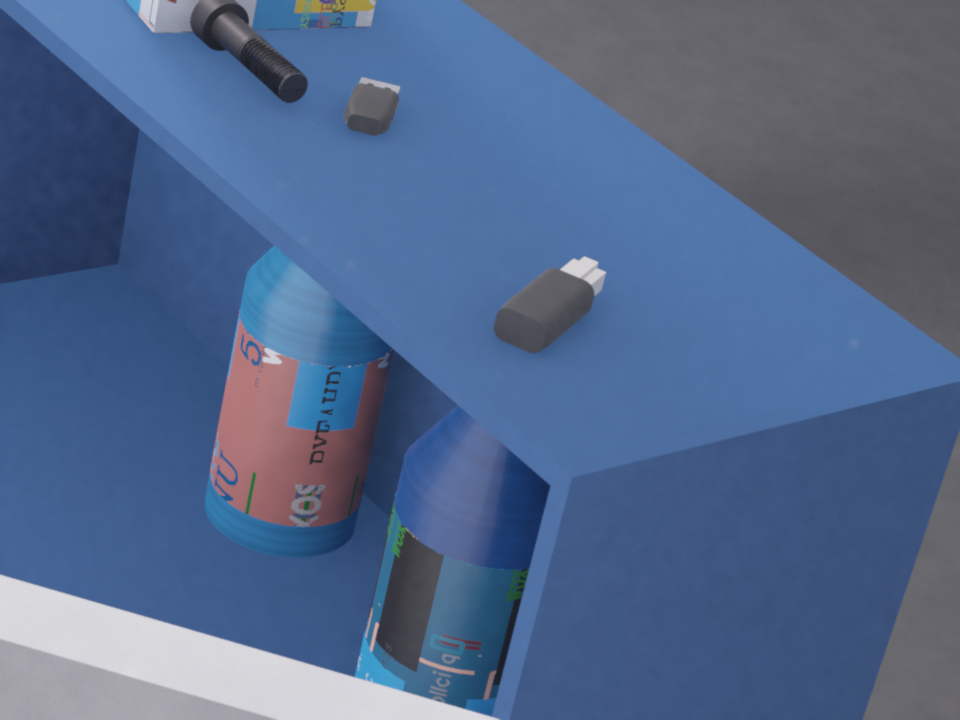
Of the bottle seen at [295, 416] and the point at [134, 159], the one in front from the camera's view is the bottle seen at [295, 416].
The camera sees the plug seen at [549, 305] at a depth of 0.88 meters.
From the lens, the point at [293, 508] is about 1.14 meters away.
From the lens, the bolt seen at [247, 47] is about 1.00 meters away.
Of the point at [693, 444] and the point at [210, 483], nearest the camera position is the point at [693, 444].
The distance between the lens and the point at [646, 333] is 0.91 meters.
